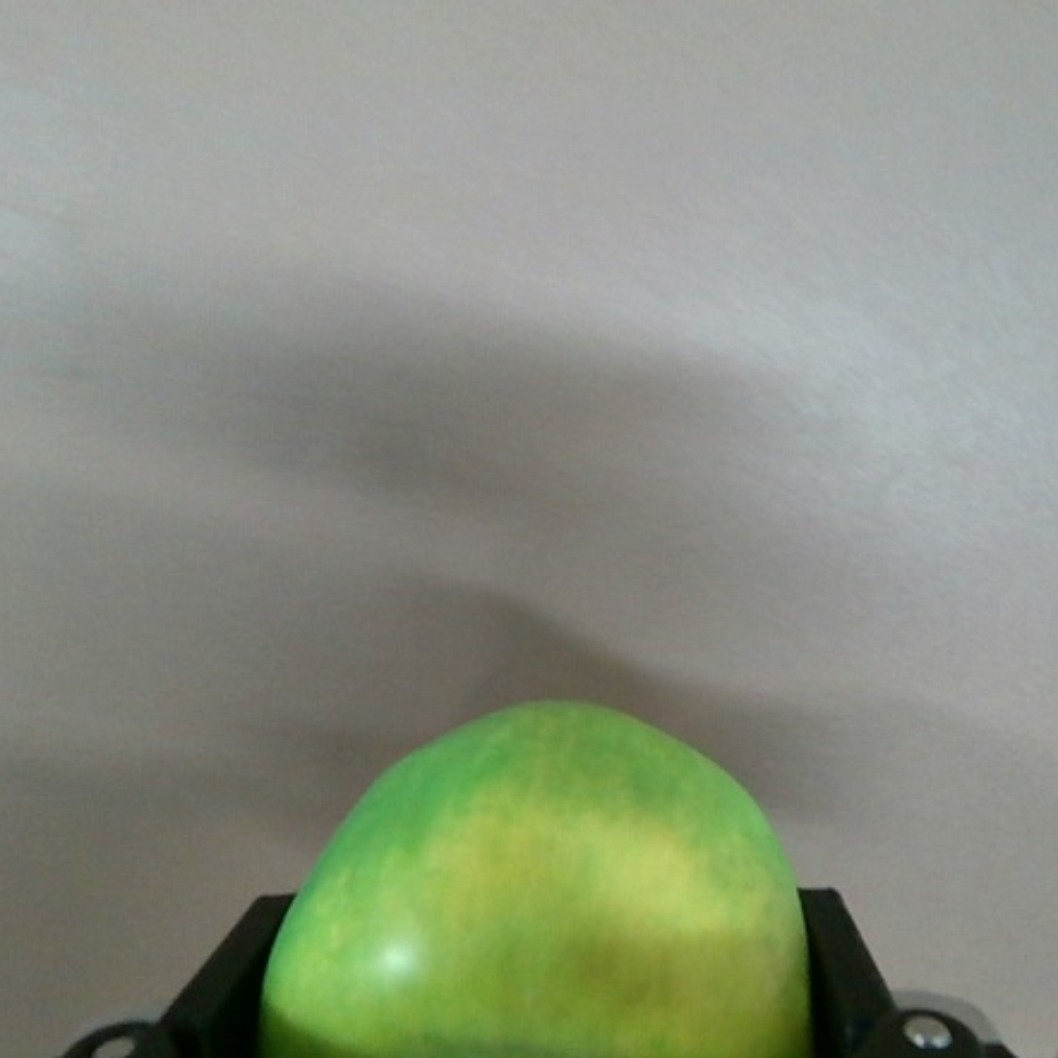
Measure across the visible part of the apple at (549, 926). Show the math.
Actual size ≈ 7.2 cm
Edges: (281, 926), (802, 926)
Size in the image = 802 - 281 = 521 px
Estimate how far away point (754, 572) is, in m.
0.223
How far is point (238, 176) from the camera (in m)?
0.214
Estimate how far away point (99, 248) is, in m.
0.220
